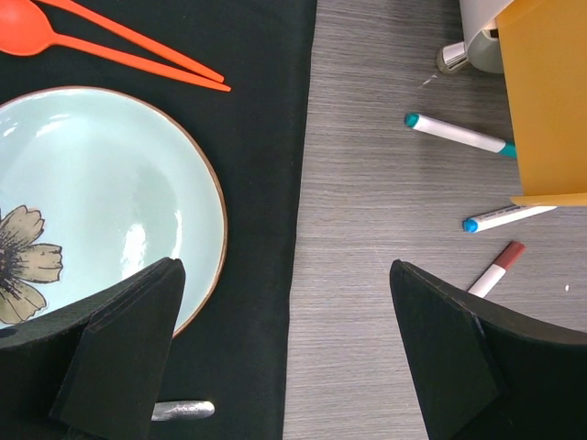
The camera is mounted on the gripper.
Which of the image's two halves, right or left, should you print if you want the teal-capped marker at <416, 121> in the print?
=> right
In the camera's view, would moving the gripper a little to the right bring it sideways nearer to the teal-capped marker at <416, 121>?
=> yes
